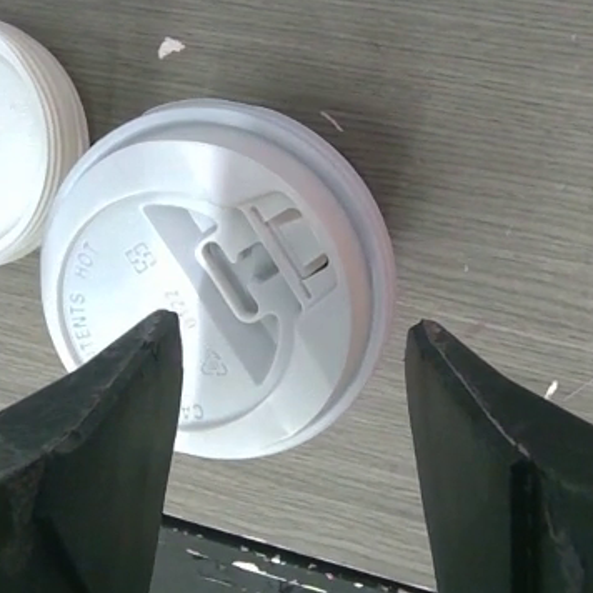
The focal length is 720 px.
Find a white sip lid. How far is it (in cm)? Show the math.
Location: (219, 227)
Endpoints: (77, 166), (365, 381)
Apparent span = √((365 − 77)² + (381 − 166)²) = 359 px
Real span ≈ 8.5 cm
Depth = focal length × real span / apparent span = 720 × 8.5 / 359 = 17.0 cm
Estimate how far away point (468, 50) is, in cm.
23.9
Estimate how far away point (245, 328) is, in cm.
16.6
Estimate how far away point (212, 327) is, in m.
0.168
